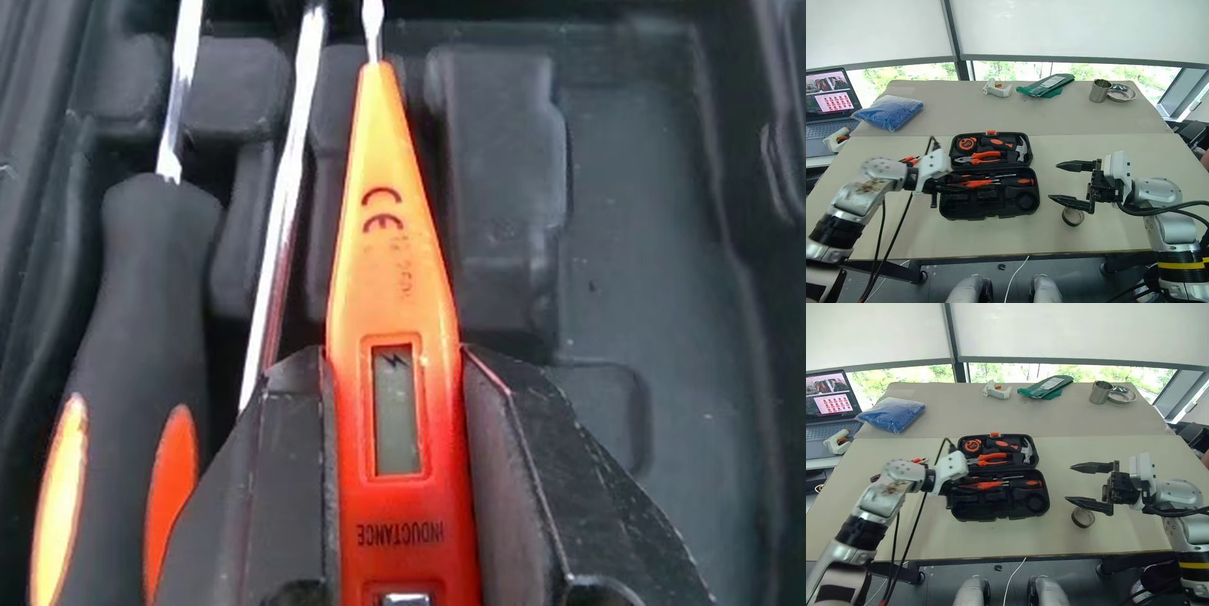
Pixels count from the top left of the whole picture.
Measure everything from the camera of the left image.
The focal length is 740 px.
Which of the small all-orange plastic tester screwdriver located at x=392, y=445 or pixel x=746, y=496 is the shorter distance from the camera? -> The small all-orange plastic tester screwdriver located at x=392, y=445
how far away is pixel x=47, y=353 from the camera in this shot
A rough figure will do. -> 11 centimeters
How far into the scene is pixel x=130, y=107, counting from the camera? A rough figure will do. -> 12 centimeters
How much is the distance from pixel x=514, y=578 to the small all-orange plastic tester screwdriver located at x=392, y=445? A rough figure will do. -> 2 centimeters
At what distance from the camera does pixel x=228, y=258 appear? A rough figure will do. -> 12 centimeters
